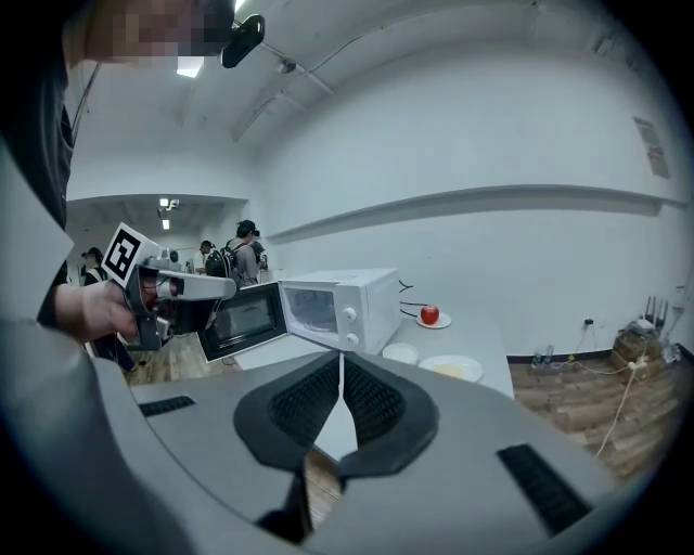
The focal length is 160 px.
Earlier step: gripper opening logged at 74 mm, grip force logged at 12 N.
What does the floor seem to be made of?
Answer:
The floor seems to be made of wood or wood-look planks.
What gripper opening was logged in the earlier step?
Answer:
74 mm
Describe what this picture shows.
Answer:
A fisheye view from a gripper shows a white microwave with its door open on a white table, with plates and a red fruit nearby, a person holding another gripper device on the left, and people in the background.
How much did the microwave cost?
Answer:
Can't tell from the photo.
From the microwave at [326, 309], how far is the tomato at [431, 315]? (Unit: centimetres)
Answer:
49.2
